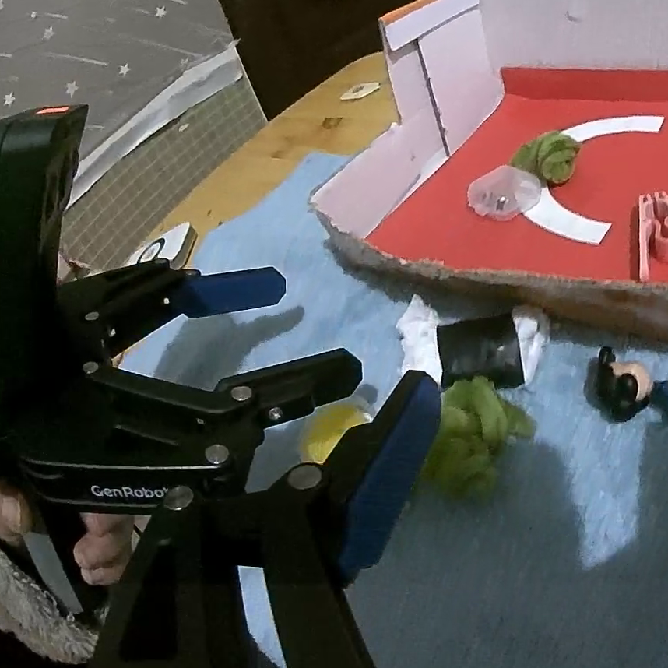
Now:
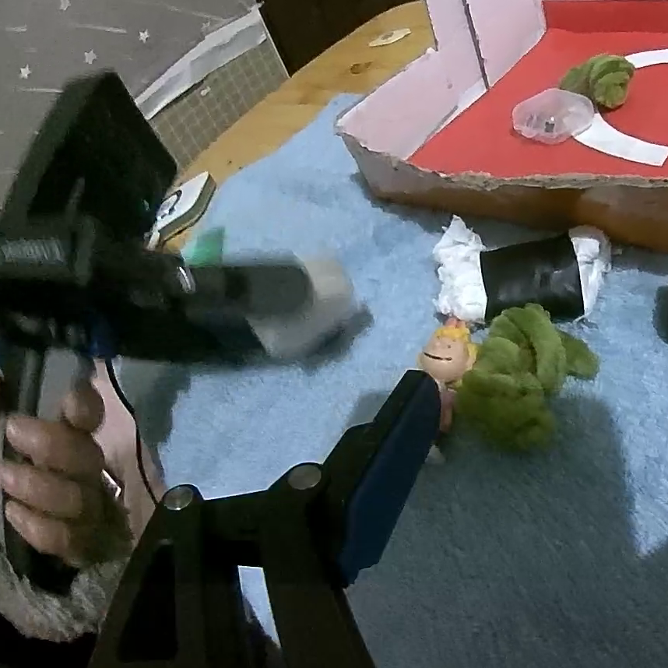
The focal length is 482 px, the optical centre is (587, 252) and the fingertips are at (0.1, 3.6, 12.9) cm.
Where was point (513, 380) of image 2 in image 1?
[463, 441]
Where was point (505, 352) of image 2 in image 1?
[455, 419]
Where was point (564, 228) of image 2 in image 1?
[509, 306]
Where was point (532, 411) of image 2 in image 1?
[478, 467]
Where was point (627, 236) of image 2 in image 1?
[564, 313]
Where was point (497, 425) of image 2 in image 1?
[449, 479]
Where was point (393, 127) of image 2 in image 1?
[361, 202]
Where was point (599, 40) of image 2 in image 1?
[553, 108]
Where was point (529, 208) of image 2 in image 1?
[477, 290]
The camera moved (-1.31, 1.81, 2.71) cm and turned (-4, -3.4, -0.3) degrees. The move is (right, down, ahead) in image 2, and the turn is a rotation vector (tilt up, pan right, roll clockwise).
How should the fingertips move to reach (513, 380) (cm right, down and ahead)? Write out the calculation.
In image 1: (463, 441)
Lens distortion: too large to triangulate
Depth ≈ 13.3 cm
Right of the camera ≈ -2.1 cm
Down from the camera ≈ 3.7 cm
From the fingertips = (right, down, depth) − fingertips = (-2.1, 3.7, 13.3) − (0.1, 3.6, 12.9) = (-2.2, 0.1, 0.4) cm
If I closed now, would that point be between the fingertips? maybe
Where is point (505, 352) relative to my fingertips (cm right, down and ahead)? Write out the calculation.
In image 1: (455, 419)
Lens distortion: too large to triangulate
Depth ≈ 13.8 cm
Right of the camera = (x − centre x) × depth / focal length = (505 − 587) × 13.8 / 482 = -2.3 cm
Down from the camera = (y − centre y) × depth / focal length = (352 − 252) × 13.8 / 482 = 2.9 cm
From the fingertips = (right, down, depth) − fingertips = (-2.3, 2.9, 13.8) − (0.1, 3.6, 12.9) = (-2.4, -0.7, 0.9) cm
If I closed now, would that point be between the fingertips? maybe
